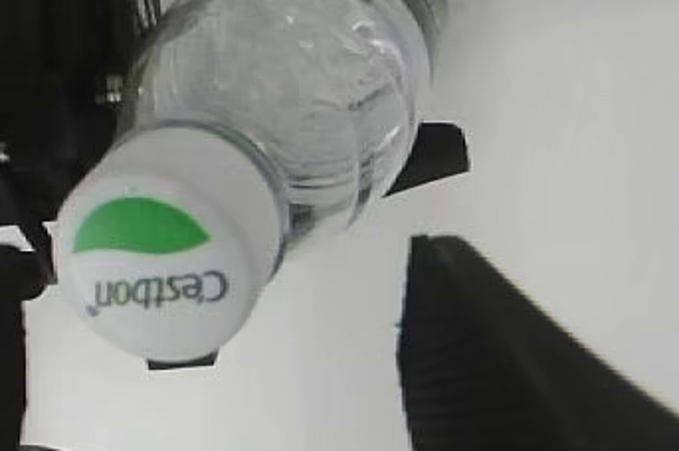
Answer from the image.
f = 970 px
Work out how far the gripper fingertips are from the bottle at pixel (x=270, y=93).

71 mm from the fingertips.

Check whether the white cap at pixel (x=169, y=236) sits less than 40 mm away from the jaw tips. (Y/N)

Y

